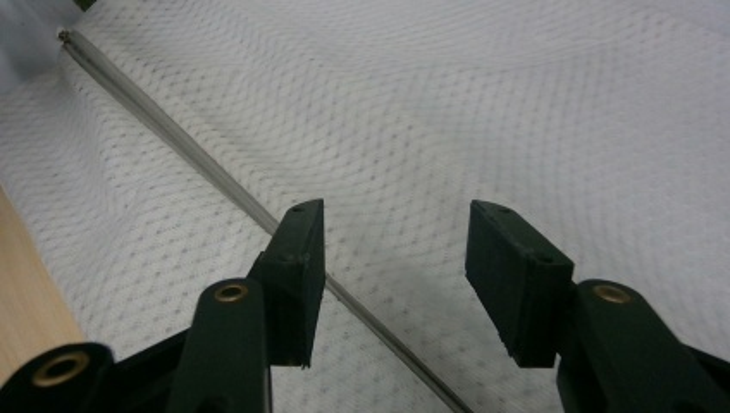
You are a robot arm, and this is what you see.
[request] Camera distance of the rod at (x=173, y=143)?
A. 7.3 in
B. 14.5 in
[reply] A.
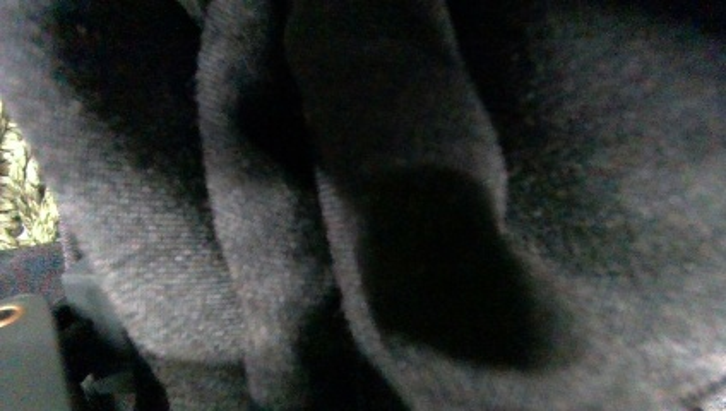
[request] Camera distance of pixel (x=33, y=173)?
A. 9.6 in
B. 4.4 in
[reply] B.
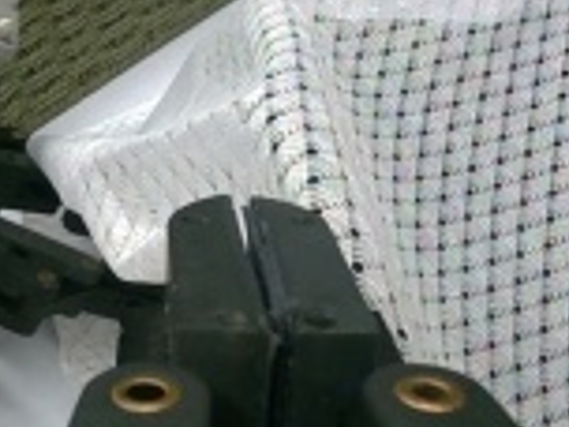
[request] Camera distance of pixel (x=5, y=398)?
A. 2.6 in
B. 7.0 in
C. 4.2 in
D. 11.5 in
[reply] D.
